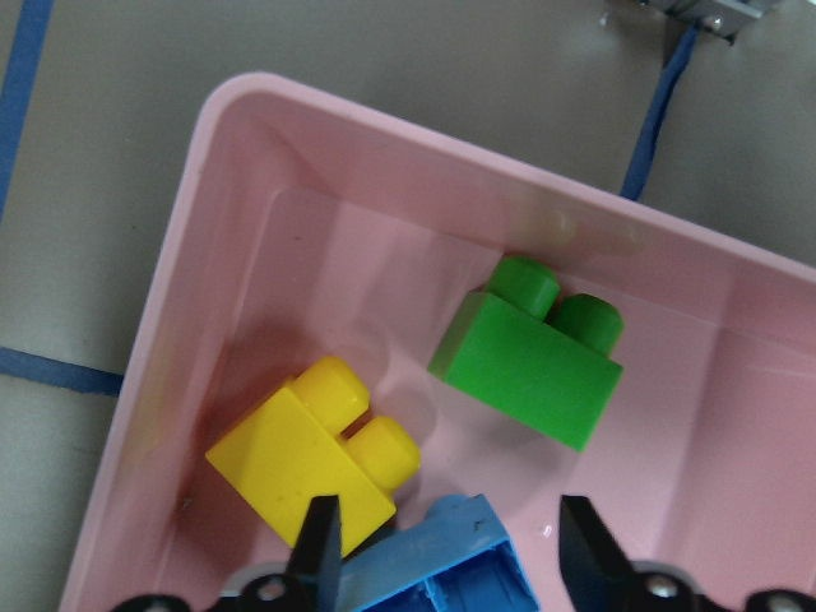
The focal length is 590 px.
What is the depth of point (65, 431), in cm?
23.4
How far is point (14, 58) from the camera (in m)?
0.22
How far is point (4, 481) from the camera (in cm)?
23.2
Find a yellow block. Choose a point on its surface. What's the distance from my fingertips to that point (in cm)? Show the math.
Where the fingertips would meet: pixel (457, 520), depth ≈ 16.0 cm
Yellow block: pixel (284, 455), depth ≈ 21.5 cm
Forward = object depth - fingertip depth = 21.5 - 16.0 = 5.5 cm
Right of the fingertips ≈ -5.8 cm
Down from the fingertips ≈ -0.4 cm
Distance = √(forward² + right² + down²) = √(5.5² + (-5.8)² + (-0.4)²) = 8.0 cm
